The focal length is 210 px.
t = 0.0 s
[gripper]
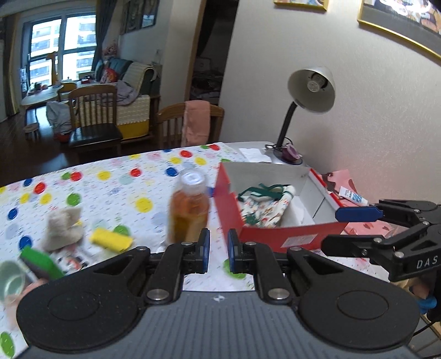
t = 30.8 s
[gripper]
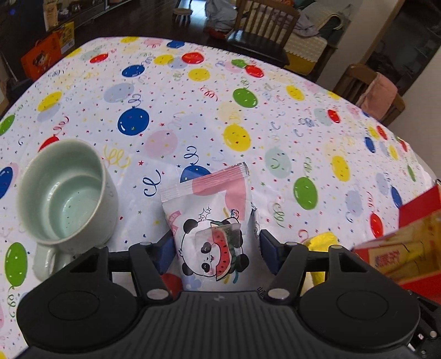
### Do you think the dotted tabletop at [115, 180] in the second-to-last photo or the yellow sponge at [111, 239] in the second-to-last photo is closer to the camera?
yellow sponge

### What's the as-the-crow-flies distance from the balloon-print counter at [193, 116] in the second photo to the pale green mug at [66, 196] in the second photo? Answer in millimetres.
193

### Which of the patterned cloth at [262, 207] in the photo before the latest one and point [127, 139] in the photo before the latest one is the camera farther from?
point [127, 139] in the photo before the latest one

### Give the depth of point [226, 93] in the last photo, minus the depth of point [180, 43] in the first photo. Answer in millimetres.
-1410

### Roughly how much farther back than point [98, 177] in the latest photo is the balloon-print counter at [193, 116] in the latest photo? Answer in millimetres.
105

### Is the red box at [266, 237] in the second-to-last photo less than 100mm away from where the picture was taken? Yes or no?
No

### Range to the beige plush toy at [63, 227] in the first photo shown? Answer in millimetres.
263

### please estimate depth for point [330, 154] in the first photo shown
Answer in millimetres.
771

